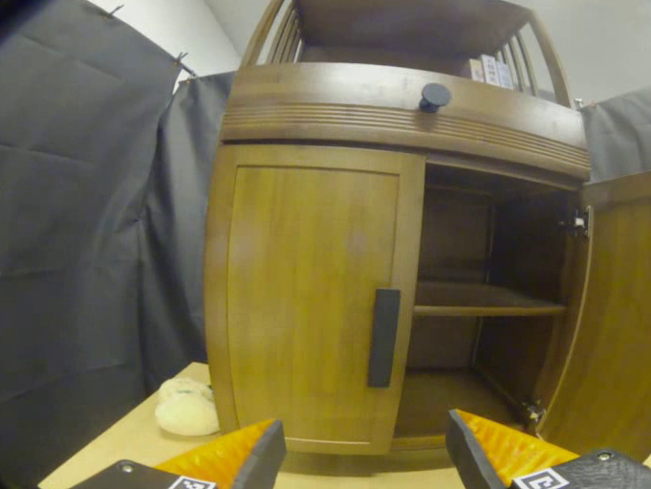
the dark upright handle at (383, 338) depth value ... 35.8 centimeters
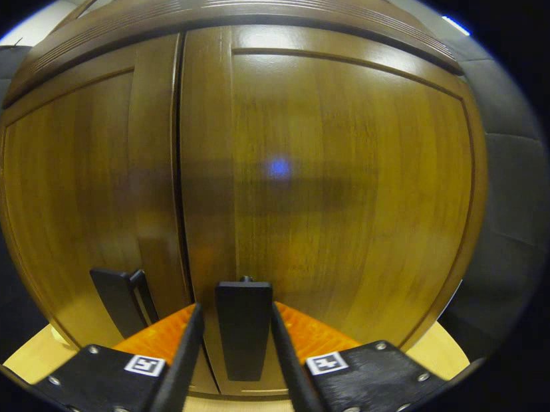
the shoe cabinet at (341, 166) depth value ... 12.7 centimeters
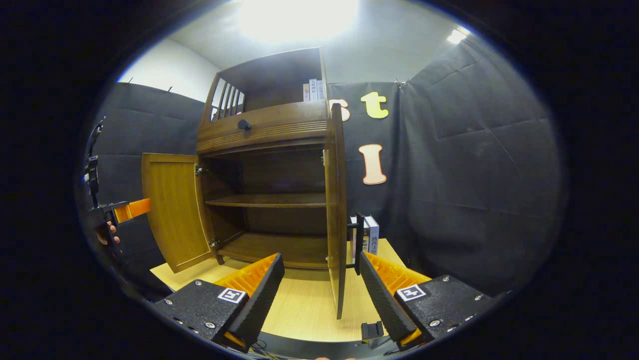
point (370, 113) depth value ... 106.5 centimeters
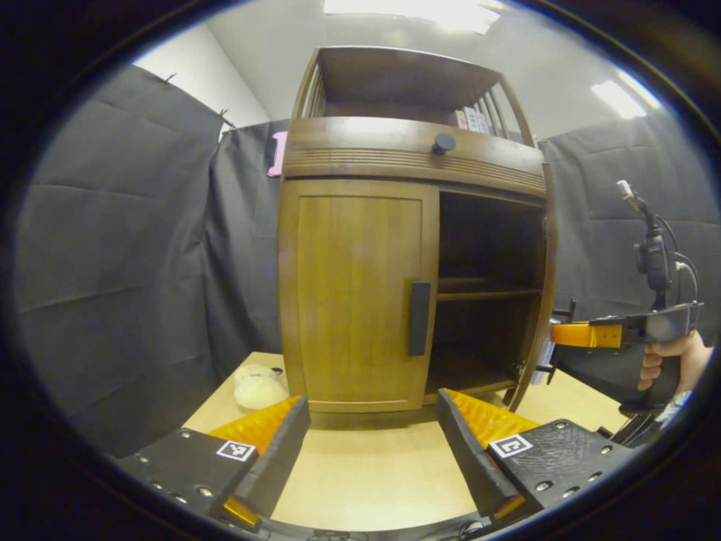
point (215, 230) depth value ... 119.2 centimeters
